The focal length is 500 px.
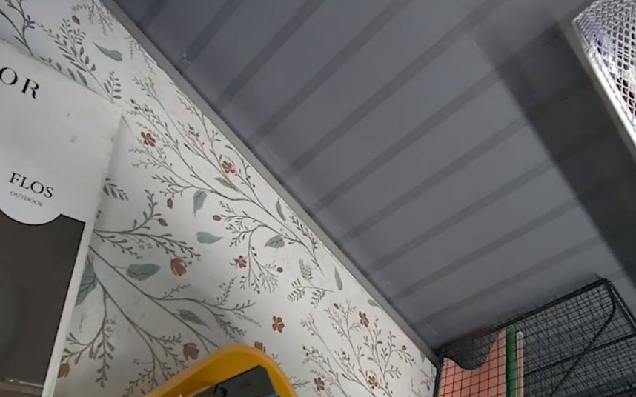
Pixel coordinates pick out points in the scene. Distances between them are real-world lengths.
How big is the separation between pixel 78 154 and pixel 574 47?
453 mm

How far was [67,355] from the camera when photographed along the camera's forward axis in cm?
35.8

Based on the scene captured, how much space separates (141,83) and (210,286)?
0.701ft

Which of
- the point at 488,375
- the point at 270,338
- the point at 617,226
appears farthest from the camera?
the point at 488,375

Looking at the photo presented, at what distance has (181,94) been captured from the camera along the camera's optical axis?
0.578 metres

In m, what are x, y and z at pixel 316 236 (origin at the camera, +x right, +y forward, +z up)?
(0.000, 0.632, -0.049)

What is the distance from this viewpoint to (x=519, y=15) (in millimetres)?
490

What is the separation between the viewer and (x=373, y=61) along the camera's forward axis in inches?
21.82

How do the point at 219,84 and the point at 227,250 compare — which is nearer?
the point at 227,250

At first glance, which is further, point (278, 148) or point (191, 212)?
point (278, 148)

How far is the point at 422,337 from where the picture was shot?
727 millimetres

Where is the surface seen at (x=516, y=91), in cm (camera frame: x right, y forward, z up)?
(20.9, 52.3, 10.2)

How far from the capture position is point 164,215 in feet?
1.577

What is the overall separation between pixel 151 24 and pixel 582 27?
456 mm

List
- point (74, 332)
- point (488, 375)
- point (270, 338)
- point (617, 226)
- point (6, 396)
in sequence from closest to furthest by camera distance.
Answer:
1. point (6, 396)
2. point (74, 332)
3. point (270, 338)
4. point (617, 226)
5. point (488, 375)

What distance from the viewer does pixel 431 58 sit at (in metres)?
0.535

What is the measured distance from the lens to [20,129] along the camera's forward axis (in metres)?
0.374

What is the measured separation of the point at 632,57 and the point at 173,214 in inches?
17.01

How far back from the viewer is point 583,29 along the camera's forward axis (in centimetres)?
40.6

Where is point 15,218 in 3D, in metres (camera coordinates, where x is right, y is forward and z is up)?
(-0.195, 0.340, -0.015)

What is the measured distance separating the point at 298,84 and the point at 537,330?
1.442 ft

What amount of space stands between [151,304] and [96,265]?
0.169 feet

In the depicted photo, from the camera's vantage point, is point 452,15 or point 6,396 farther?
point 452,15
